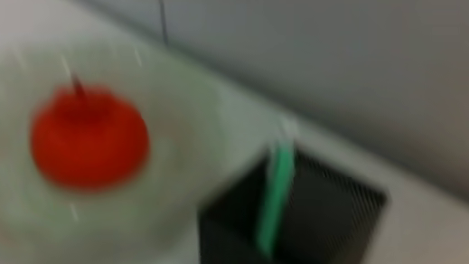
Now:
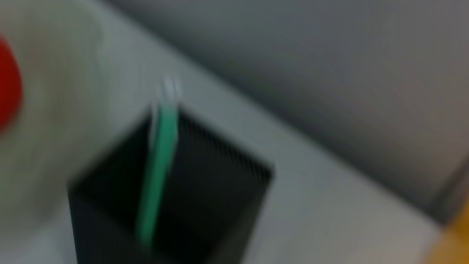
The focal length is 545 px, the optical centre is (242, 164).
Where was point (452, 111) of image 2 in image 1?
out of view
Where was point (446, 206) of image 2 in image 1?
out of view
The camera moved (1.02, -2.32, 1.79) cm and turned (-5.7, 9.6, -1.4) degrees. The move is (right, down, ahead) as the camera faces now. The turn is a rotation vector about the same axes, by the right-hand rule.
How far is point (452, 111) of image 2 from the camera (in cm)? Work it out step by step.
In image 1: out of view, so can't triangulate
Depth ≈ 36.2 cm
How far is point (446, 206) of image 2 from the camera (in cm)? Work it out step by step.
In image 1: out of view, so can't triangulate
Depth ≈ 41.3 cm
